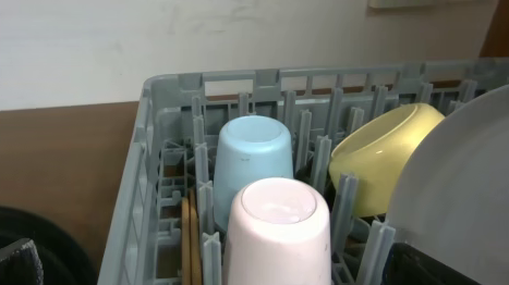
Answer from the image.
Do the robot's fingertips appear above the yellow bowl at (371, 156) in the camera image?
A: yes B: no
B
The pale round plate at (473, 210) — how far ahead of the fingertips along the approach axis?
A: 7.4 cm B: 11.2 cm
B
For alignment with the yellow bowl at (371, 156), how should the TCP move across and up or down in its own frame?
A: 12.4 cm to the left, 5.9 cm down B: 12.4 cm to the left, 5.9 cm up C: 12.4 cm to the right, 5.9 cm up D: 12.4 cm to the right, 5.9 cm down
D
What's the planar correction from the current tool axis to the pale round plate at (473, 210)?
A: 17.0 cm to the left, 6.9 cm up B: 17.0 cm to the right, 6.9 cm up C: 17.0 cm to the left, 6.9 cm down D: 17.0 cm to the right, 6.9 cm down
D
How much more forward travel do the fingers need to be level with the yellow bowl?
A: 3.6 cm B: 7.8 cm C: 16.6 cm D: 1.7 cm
C
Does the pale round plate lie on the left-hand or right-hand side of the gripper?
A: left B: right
B
